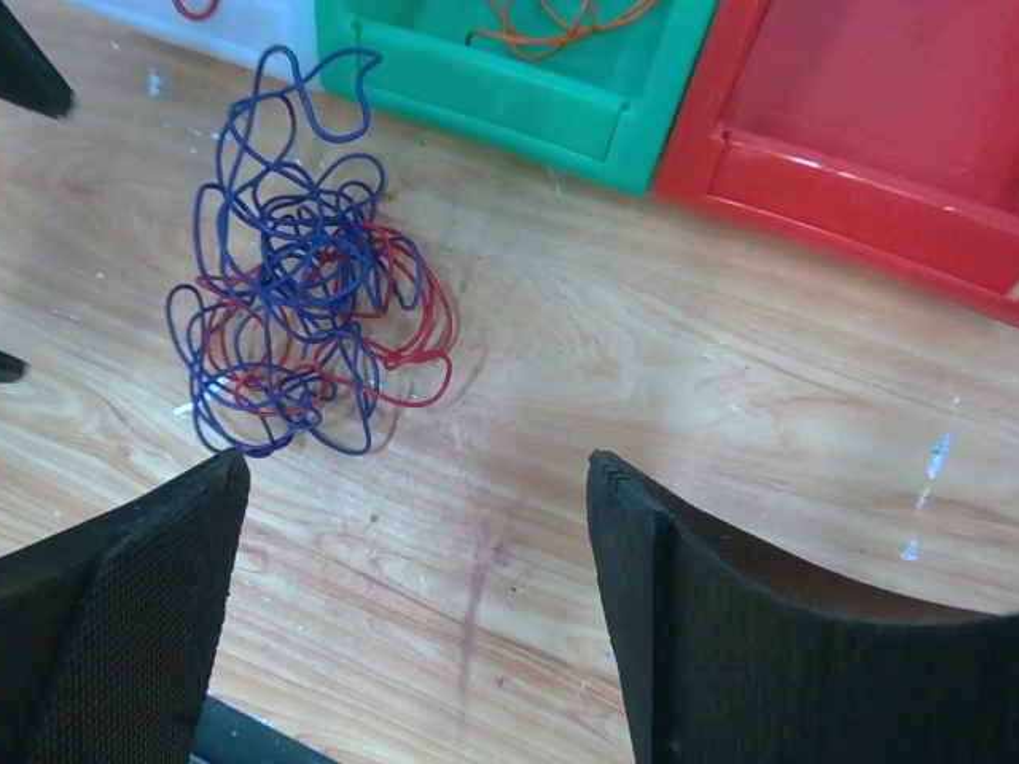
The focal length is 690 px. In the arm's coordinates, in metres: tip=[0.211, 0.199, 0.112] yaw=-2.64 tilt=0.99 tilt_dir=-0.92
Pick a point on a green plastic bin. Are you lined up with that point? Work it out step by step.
Green plastic bin: pixel (577, 110)
Going straight down, the gripper lands at: (490, 461)
Error right in the image ≈ 0.034 m
Error up in the image ≈ 0.108 m
Image right, in the arm's axes = (cos(yaw), sin(yaw)) = (cos(-2.64), sin(-2.64)) = (-0.877, -0.481)
Image up, in the arm's axes = (-sin(yaw), cos(yaw)) = (0.481, -0.877)
Move = error right · image right + error up · image up = 0.034 · (-0.877, -0.481) + 0.108 · (0.481, -0.877) = (0.022, -0.111) m
Goal = tip + move = (0.211, 0.199) + (0.022, -0.111) = (0.233, 0.088) m
Distance to move = √(0.022² + (-0.111)²) = 0.113 m
Lined up (within 0.02 m)? 0.113 ≥ 0.02, so no
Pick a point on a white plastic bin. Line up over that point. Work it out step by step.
White plastic bin: pixel (242, 31)
Going straight down, the gripper lands at: (490, 461)
Error right in the image ≈ -0.082 m
Error up in the image ≈ 0.152 m
Image right, in the arm's axes = (cos(yaw), sin(yaw)) = (cos(-2.64), sin(-2.64)) = (-0.877, -0.481)
Image up, in the arm's axes = (-sin(yaw), cos(yaw)) = (0.481, -0.877)
Move = error right · image right + error up · image up = -0.082 · (-0.877, -0.481) + 0.152 · (0.481, -0.877) = (0.145, -0.094) m
Goal = tip + move = (0.211, 0.199) + (0.145, -0.094) = (0.356, 0.105) m
Distance to move = √(0.145² + (-0.094)²) = 0.173 m
Lined up to begin with (within 0.02 m)? 0.173 ≥ 0.02, so no
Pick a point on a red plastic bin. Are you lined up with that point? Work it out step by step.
Red plastic bin: pixel (900, 131)
Going straight down, the gripper lands at: (490, 461)
Error right in the image ≈ 0.139 m
Error up in the image ≈ 0.111 m
Image right, in the arm's axes = (cos(yaw), sin(yaw)) = (cos(-2.64), sin(-2.64)) = (-0.877, -0.481)
Image up, in the arm's axes = (-sin(yaw), cos(yaw)) = (0.481, -0.877)
Move = error right · image right + error up · image up = 0.139 · (-0.877, -0.481) + 0.111 · (0.481, -0.877) = (-0.069, -0.164) m
Goal = tip + move = (0.211, 0.199) + (-0.069, -0.164) = (0.142, 0.035) m
Distance to move = √((-0.069)² + (-0.164)²) = 0.178 m
Lined up (within 0.02 m)? 0.178 ≥ 0.02, so no
